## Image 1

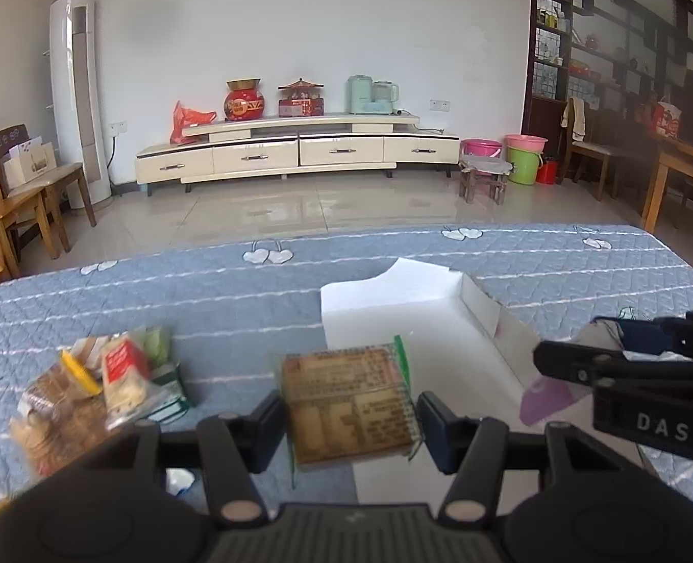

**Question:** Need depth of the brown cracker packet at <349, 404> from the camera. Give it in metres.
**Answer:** Roughly 0.127 m.

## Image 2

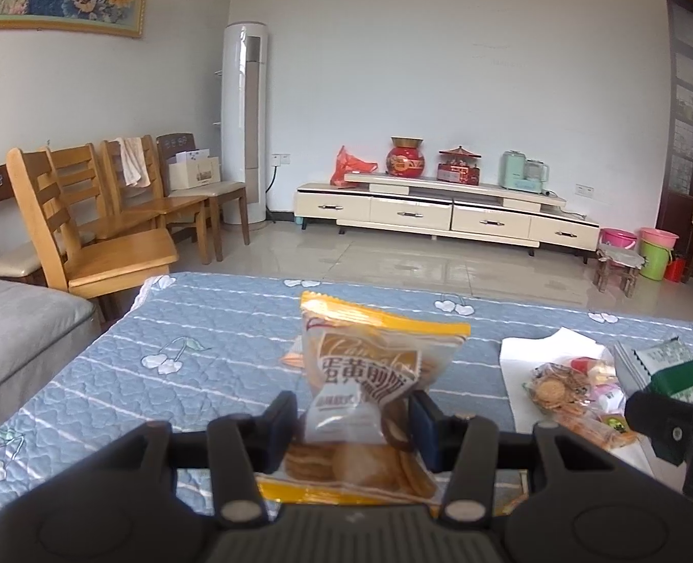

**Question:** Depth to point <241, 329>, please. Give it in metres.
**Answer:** 0.558 m or so.

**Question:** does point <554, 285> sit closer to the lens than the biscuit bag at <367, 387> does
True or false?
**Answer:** False

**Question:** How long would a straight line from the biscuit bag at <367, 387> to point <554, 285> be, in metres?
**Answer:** That's roughly 2.427 m.

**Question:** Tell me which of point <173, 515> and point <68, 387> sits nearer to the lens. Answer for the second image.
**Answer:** That would be point <173, 515>.

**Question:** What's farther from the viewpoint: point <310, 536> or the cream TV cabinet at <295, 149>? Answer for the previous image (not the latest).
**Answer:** That would be the cream TV cabinet at <295, 149>.

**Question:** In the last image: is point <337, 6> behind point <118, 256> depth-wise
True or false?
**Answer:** True

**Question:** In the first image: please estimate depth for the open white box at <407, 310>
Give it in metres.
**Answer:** 0.407 m, roughly.

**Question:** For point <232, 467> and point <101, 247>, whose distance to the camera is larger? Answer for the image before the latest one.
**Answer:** Point <101, 247> is more distant.

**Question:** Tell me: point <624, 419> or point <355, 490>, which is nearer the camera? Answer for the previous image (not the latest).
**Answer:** point <624, 419>

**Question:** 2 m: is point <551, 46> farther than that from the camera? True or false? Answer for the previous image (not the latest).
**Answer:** True

